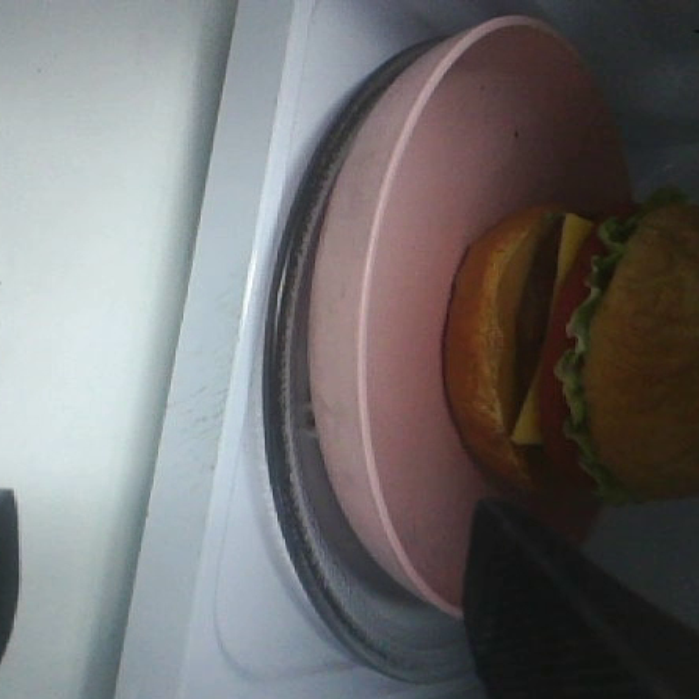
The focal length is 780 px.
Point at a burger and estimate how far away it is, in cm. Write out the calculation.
Pixel: (599, 336)
Endpoints: (598, 217), (598, 499)
Span in the image = 499 - 217 = 282 px
Physical span ≈ 9.4 cm
Depth = focal length · physical span / span in the image = 780 · 9.4 / 282 = 26.0 cm
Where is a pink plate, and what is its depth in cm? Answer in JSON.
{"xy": [494, 126], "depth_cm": 29.6}
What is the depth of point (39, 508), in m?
0.24
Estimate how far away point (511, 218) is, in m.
0.29
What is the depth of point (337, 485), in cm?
22.6
